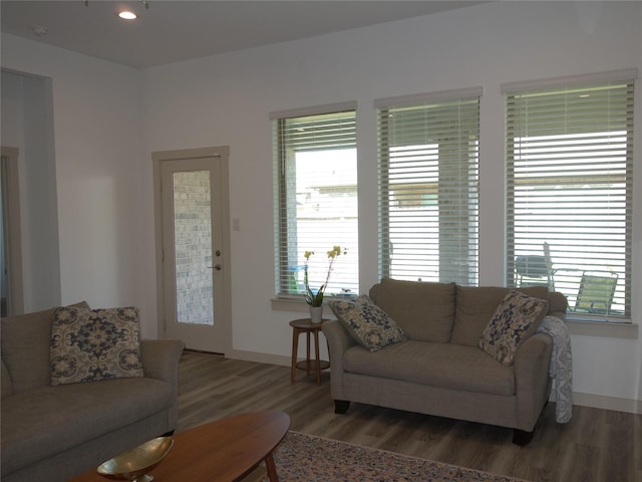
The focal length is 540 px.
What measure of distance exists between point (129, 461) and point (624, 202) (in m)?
3.62

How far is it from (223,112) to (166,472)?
13.5ft

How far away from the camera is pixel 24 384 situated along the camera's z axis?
3.14 metres

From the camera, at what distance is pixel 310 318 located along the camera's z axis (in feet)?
16.2

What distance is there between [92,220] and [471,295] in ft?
12.7

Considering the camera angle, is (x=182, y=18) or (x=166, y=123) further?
(x=166, y=123)

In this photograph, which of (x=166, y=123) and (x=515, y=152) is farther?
(x=166, y=123)

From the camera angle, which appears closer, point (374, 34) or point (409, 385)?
point (409, 385)

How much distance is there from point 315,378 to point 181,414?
1299mm

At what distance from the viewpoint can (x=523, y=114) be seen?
13.8 feet

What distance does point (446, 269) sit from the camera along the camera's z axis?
4547mm

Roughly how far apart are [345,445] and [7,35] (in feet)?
14.8

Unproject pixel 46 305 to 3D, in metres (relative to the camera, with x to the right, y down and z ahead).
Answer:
(-2.78, 0.65, 5.46)

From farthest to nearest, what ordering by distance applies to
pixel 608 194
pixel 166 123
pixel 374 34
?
pixel 166 123 > pixel 374 34 > pixel 608 194

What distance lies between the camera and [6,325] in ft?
10.6

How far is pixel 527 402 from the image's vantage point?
127 inches

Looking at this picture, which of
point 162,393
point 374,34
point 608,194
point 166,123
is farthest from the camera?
point 166,123

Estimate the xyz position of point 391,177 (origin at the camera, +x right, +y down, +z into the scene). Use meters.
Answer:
(0.62, -0.56, 4.75)

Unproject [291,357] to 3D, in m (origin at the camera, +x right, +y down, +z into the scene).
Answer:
(-0.29, 1.13, 5.21)

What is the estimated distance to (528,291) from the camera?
3893 millimetres

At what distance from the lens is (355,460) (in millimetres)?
3121

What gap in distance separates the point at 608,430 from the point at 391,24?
11.6ft

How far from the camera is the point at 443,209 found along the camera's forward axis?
14.9ft
